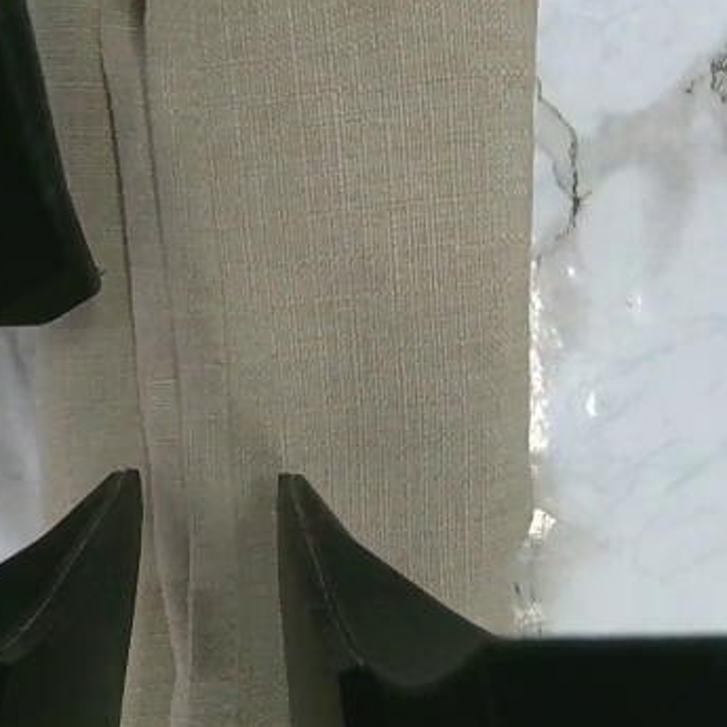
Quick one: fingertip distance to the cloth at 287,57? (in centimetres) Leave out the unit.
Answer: 7.8
